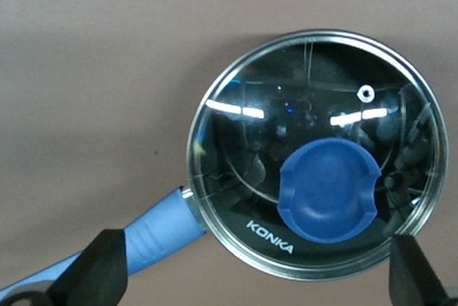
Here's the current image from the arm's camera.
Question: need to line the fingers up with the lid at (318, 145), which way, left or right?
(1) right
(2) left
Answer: (1) right

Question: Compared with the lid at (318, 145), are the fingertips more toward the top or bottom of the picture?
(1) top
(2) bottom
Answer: (2) bottom

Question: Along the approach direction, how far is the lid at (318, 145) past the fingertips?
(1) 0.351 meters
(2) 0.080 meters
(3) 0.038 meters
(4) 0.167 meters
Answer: (2) 0.080 meters

